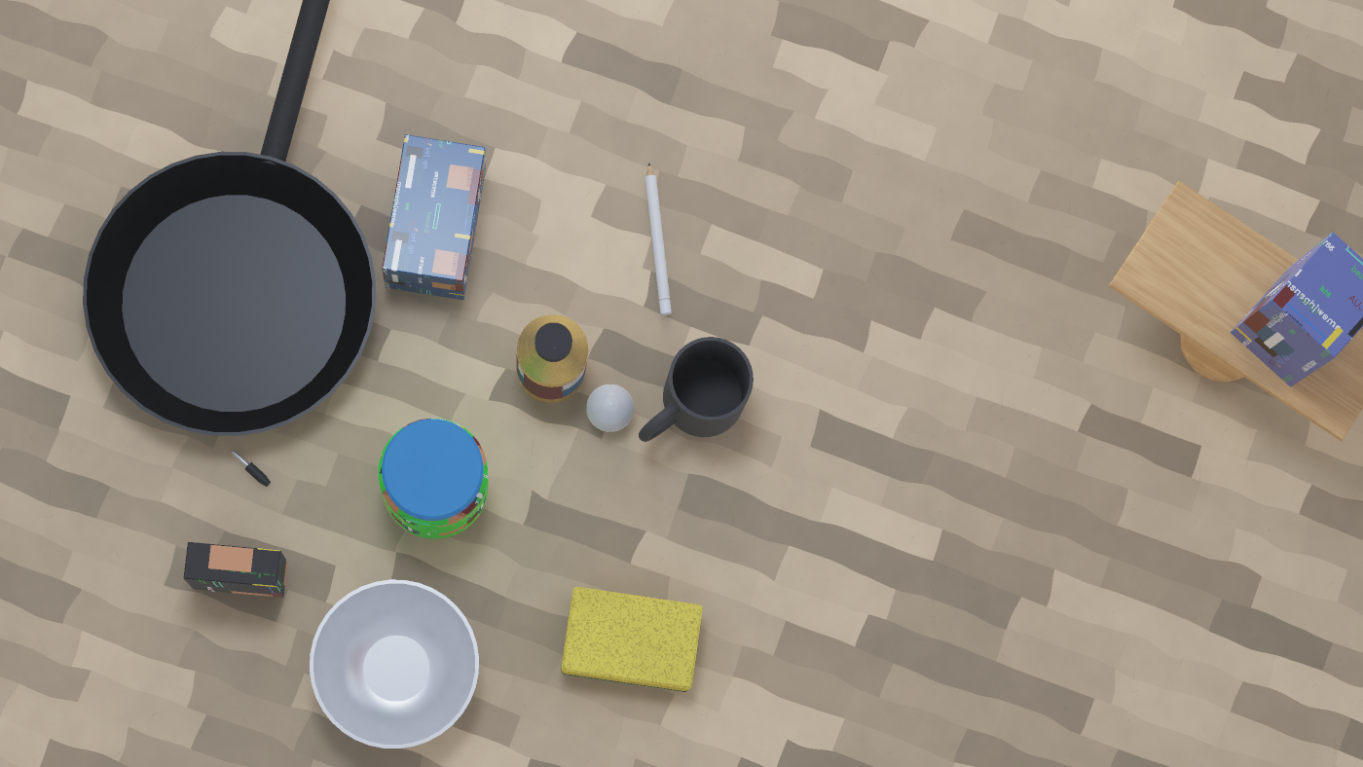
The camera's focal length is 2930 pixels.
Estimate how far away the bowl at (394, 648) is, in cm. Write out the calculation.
Physical span ≈ 13.5 cm
Opposite edges: (394, 580), (394, 748)
Span in the image = 748 - 580 = 168 px
Depth = focal length · physical span / span in the image = 2930 · 13.5 / 168 = 235.4 cm
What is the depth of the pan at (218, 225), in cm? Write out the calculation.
Physical span ≈ 21.1 cm
Opposite edges: (91, 247), (345, 205)
Span in the image = √((345 - 91)² + (247 - 205)²) = 257 px
Depth = focal length · physical span / span in the image = 2930 · 21.1 / 257 = 240.6 cm
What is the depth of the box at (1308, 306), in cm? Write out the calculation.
Physical span ≈ 7.2 cm
Opposite edges: (1278, 279), (1348, 342)
Span in the image = √((1348 - 1278)² + (342 - 279)²) = 94 px
Depth = focal length · physical span / span in the image = 2930 · 7.2 / 94 = 224.4 cm
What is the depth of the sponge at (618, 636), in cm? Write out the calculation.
Physical span ≈ 10.7 cm
Opposite edges: (566, 629), (696, 648)
Span in the image = √((696 - 566)² + (648 - 629)²) = 131 px
Depth = focal length · physical span / span in the image = 2930 · 10.7 / 131 = 239.3 cm
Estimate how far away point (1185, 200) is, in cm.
238.7
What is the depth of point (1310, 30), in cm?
255.6
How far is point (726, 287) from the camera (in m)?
2.483
